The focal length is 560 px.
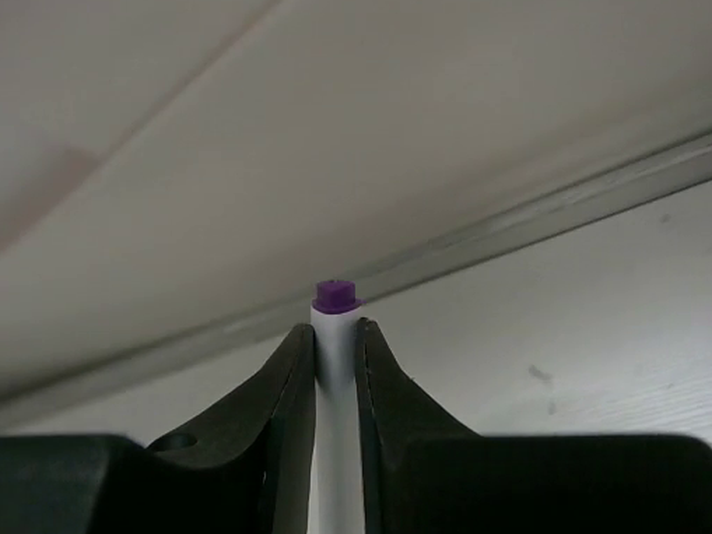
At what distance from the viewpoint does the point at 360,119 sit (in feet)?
1.300

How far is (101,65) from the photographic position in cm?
31.7

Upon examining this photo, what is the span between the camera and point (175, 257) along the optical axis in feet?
1.625

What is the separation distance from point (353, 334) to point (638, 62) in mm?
377

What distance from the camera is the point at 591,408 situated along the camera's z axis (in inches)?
16.94

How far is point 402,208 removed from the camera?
0.508m

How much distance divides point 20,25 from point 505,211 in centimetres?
42.2

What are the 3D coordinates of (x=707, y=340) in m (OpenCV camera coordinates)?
(0.270, 0.057, 0.420)

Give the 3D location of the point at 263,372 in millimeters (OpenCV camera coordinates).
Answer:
(-18, 20, 106)

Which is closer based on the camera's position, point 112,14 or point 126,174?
point 112,14

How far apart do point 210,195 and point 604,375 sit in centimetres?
34.3

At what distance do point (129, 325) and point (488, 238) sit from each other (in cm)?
38.0

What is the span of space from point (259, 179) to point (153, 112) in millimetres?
98

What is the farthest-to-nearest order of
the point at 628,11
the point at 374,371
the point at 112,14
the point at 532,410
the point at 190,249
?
the point at 190,249, the point at 532,410, the point at 628,11, the point at 112,14, the point at 374,371

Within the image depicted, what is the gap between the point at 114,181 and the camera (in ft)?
1.304

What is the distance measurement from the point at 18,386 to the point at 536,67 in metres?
0.661

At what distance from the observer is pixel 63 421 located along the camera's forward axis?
2.100 ft

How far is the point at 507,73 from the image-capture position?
1.275ft

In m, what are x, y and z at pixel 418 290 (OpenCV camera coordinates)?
(0.061, 0.022, 0.536)

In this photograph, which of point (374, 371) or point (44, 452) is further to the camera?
point (374, 371)

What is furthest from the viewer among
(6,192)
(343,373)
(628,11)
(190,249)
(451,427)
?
(190,249)

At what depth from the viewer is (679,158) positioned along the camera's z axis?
0.503m

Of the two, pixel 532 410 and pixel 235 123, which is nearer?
pixel 235 123
